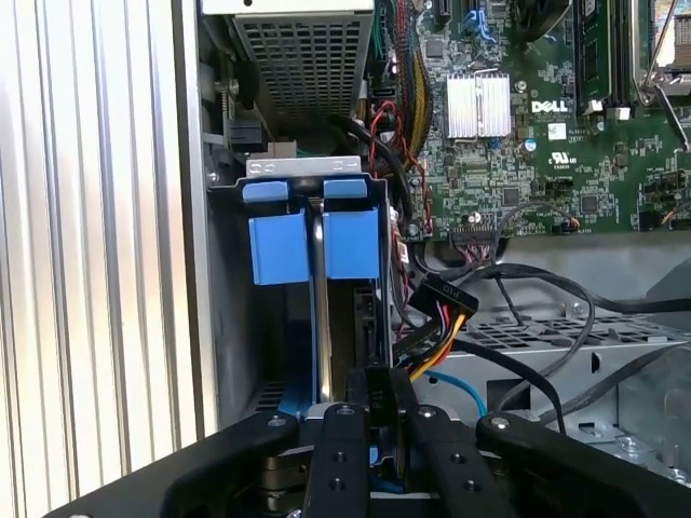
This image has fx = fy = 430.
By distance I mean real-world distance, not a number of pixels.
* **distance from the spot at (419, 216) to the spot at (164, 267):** 0.20 m.
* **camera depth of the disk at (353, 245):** 0.17 m.
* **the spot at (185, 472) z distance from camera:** 0.09 m.
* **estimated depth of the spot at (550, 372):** 0.23 m.
